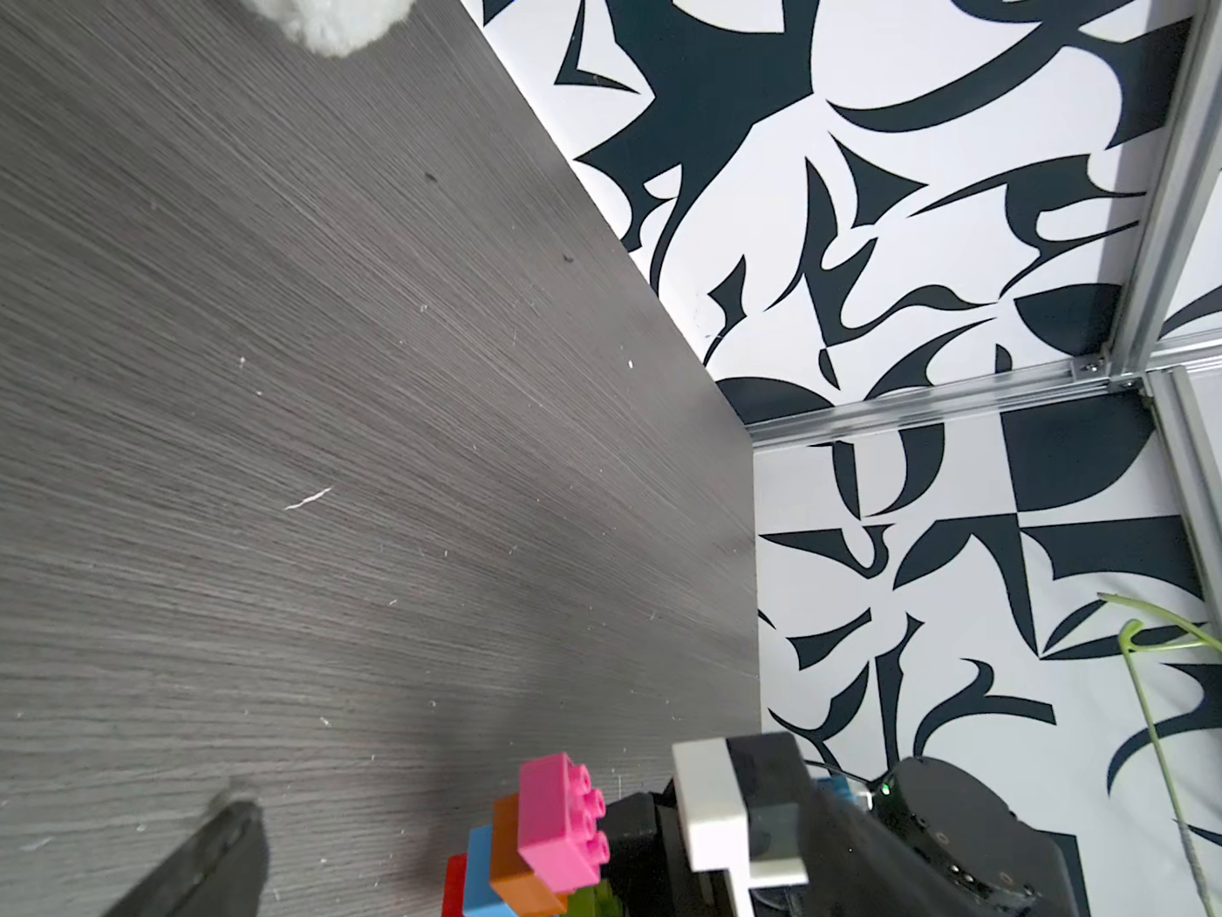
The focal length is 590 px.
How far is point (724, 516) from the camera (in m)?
0.722
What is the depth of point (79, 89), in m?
0.194
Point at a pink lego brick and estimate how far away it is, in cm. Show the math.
Location: (560, 804)
Opposite edges: (518, 827), (597, 820)
Size in pixels = √((597 - 518)² + (827 - 820)²) = 79 px
Real size ≈ 2.9 cm
Depth = focal length × real size / size in pixels = 590 × 2.9 / 79 = 21.7 cm
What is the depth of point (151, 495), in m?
0.197
